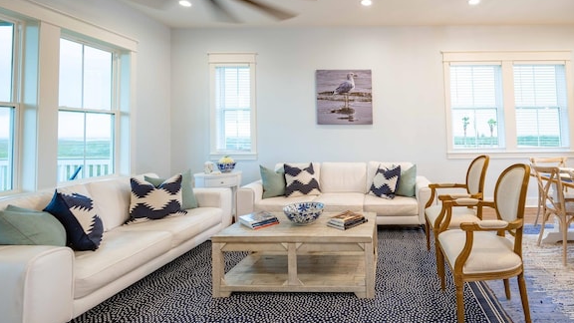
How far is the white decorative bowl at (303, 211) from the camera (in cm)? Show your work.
Edge pixels: (283, 213), (324, 207)
True size: about 32.1 cm
Apparent size = sqrt((324 - 283)^2 + (213 - 207)^2) = 41 px
Focal length: about 330 px
Distance = focal length * true size / apparent size = 330 * 32.1 / 41 = 258.4 cm
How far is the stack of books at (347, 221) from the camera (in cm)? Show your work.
Edge pixels: (329, 226), (363, 214)
True size: about 27.9 cm
Apparent size = sqrt((363 - 329)^2 + (226 - 214)^2) = 36 px
Distance = focal length * true size / apparent size = 330 * 27.9 / 36 = 255.8 cm
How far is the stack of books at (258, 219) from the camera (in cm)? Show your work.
Edge pixels: (240, 224), (276, 216)
True size: about 29.1 cm
Apparent size = sqrt((276 - 240)^2 + (224 - 216)^2) = 37 px
Distance = focal length * true size / apparent size = 330 * 29.1 / 37 = 259.5 cm
